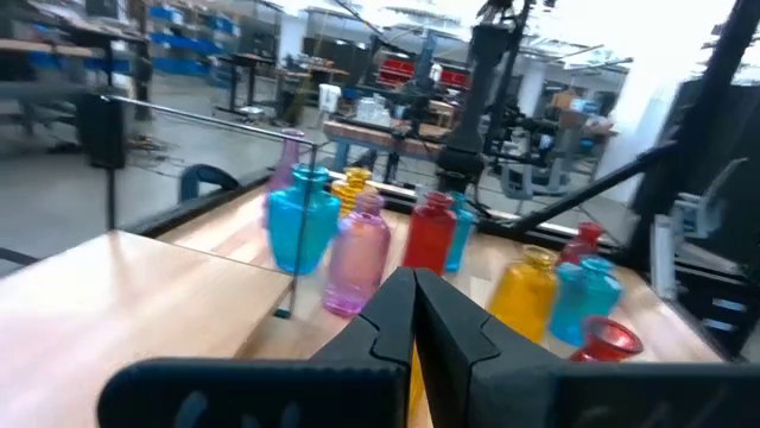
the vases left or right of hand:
Left.
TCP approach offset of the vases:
10.2 in.
